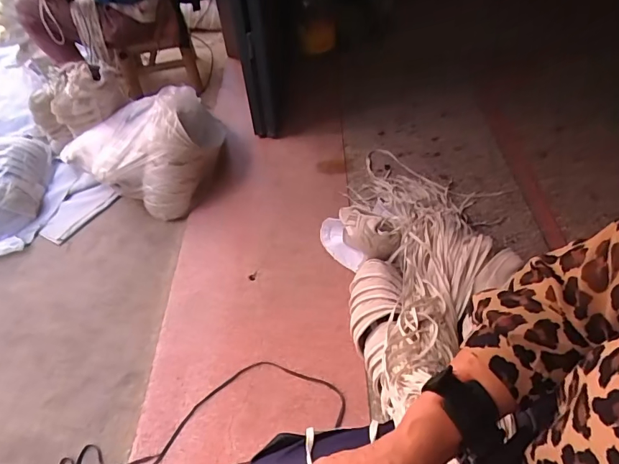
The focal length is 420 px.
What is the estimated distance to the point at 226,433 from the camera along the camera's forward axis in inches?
34.26

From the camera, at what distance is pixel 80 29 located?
153.9 cm

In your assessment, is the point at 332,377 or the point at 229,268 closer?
the point at 332,377

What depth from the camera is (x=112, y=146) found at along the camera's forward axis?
1.266 meters

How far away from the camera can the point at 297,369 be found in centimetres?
96.0

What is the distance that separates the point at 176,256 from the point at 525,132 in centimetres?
129.0

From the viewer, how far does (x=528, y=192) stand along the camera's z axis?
1337 mm

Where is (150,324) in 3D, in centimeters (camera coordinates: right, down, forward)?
(-40.8, 23.7, 108.8)

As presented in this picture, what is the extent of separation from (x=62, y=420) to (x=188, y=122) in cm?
83.3

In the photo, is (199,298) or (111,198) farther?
(111,198)

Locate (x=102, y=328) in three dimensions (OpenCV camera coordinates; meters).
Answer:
(-0.521, 0.244, 1.068)

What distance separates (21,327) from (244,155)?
2.692 feet

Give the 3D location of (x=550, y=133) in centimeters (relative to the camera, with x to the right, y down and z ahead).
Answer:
(88.6, -36.1, 155.4)

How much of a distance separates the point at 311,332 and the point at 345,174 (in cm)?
59.9

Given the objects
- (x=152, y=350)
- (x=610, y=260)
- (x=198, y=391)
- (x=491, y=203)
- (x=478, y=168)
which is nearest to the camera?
(x=610, y=260)

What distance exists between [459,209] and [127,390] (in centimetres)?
100.6

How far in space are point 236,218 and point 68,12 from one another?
0.969m

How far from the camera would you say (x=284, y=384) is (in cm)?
93.6

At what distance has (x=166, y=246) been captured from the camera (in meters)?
1.263

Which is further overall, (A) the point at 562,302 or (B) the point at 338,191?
(B) the point at 338,191

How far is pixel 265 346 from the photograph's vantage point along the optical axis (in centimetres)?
100.1

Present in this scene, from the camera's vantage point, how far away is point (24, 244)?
1.301 m

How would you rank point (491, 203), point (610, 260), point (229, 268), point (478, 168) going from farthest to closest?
point (478, 168) > point (491, 203) > point (229, 268) > point (610, 260)
